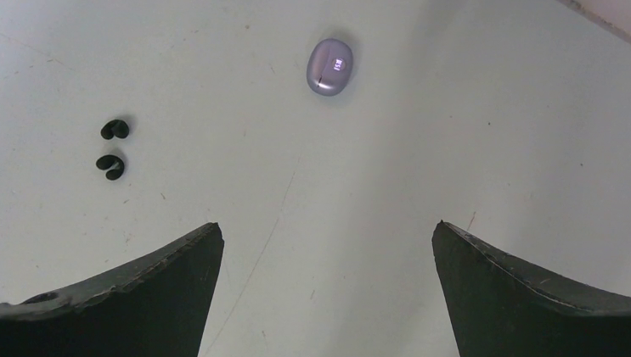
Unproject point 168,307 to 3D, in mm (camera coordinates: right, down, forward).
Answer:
(-40, 35, 100)

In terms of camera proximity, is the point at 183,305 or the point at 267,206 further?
the point at 267,206

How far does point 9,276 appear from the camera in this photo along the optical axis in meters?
0.36

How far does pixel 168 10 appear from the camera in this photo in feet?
1.38

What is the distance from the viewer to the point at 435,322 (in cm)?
38.2

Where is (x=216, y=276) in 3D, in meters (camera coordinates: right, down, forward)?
(-0.038, 0.037, 0.139)

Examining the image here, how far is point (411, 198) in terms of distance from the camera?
0.40m

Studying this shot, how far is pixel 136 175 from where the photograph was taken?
0.39 meters

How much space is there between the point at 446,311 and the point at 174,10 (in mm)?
451

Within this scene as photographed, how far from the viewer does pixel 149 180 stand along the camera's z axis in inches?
15.30

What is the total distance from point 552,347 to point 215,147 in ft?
1.22

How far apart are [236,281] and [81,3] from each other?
1.156ft

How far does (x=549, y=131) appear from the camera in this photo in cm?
42.8

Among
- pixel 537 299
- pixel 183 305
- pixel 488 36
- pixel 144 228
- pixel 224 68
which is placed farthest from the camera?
pixel 488 36

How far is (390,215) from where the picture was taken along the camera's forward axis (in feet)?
1.31

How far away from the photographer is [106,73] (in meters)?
0.41

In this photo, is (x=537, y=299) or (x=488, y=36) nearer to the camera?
(x=537, y=299)

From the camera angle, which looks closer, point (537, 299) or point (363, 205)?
point (537, 299)

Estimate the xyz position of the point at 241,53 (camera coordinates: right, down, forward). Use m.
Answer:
(-0.083, -0.141, 0.419)

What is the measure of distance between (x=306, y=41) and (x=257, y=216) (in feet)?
0.69

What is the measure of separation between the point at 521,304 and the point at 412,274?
325 mm

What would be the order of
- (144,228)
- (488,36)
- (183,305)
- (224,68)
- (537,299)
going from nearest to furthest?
(537,299) < (183,305) < (144,228) < (224,68) < (488,36)

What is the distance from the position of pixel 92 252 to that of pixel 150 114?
15.4 cm
